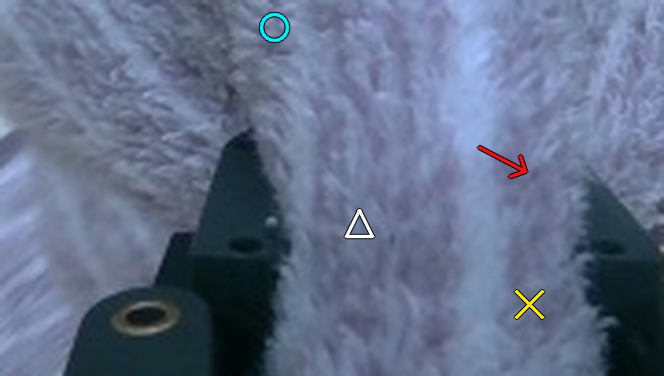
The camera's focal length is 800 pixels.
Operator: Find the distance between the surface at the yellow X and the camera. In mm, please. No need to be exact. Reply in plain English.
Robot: About 74 mm.
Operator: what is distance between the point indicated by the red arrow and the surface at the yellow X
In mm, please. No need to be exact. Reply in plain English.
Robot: 13 mm or so.
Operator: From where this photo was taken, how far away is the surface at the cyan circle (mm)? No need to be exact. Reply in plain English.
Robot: Its depth is about 87 mm.
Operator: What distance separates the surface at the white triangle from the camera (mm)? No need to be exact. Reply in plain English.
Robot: I'd say 76 mm.
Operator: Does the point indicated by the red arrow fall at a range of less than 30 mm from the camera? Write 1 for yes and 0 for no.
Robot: 0
